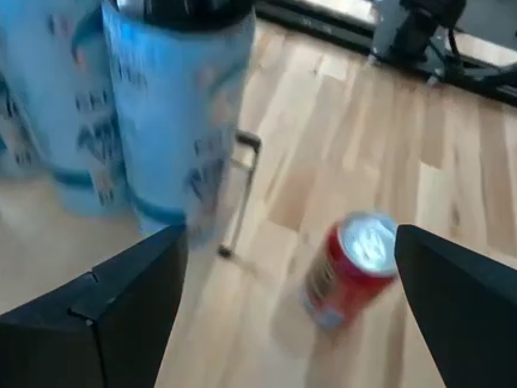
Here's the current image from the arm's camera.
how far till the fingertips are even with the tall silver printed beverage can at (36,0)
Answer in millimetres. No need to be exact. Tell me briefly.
Still 47 mm.
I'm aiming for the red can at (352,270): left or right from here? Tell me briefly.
Looks like right.
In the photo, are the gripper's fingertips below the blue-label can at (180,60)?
Yes.
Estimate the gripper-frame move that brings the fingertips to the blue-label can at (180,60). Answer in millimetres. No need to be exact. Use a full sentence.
The blue-label can at (180,60) is 37 mm left, 47 mm up and 37 mm forward.
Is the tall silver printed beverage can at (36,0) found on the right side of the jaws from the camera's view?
no
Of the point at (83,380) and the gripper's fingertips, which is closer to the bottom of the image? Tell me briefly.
The point at (83,380) is closer to the bottom edge than the gripper's fingertips.
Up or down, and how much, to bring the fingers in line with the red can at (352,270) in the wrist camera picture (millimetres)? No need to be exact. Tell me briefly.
Just 111 mm down.
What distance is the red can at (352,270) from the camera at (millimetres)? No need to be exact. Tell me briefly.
Close to 292 mm.
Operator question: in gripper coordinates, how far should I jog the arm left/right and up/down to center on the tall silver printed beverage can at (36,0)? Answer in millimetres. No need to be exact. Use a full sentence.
It's 87 mm left and 67 mm up in the gripper's frame.
